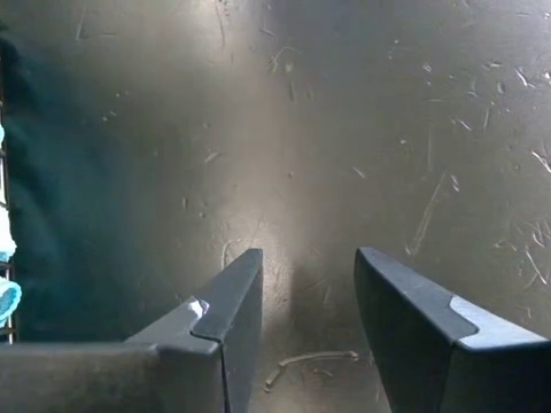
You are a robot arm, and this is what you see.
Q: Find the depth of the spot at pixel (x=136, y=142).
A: 19 cm
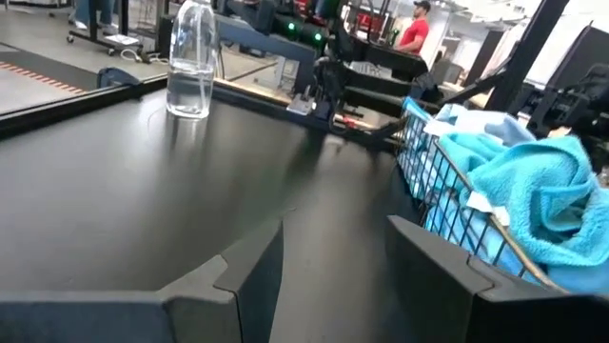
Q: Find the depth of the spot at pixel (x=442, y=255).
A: 7 cm
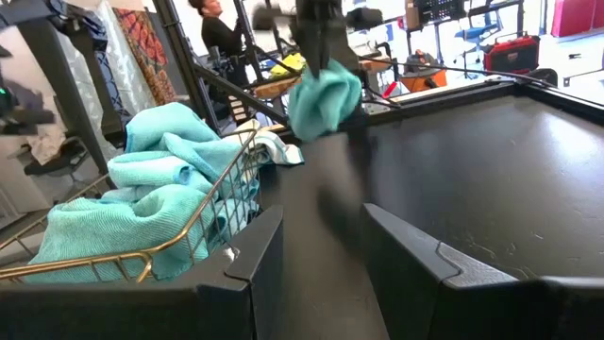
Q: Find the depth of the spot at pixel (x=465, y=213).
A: 35 cm
